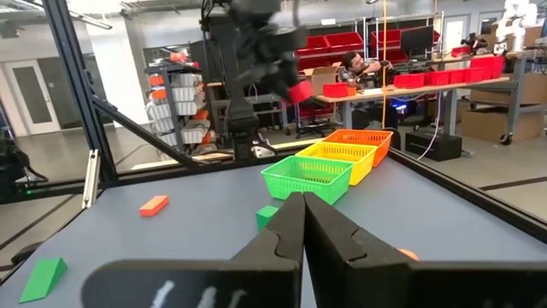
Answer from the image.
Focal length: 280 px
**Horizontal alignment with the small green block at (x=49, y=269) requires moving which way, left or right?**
Left.

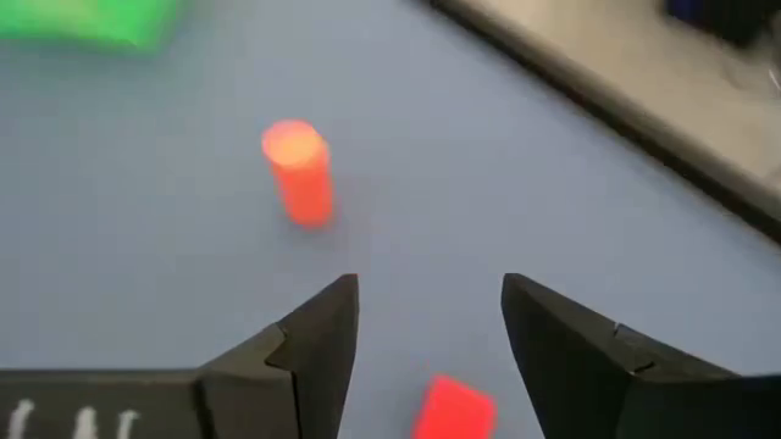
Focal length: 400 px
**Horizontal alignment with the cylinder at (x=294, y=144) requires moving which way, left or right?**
Left.

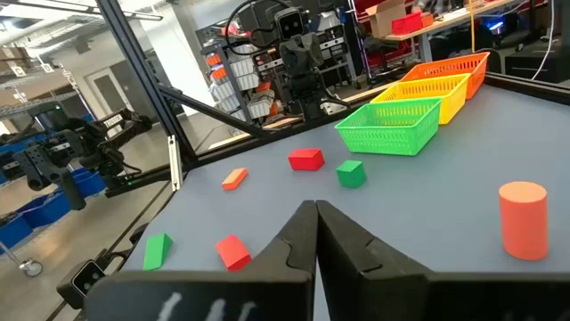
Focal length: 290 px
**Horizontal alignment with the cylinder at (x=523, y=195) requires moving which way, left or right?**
Right.

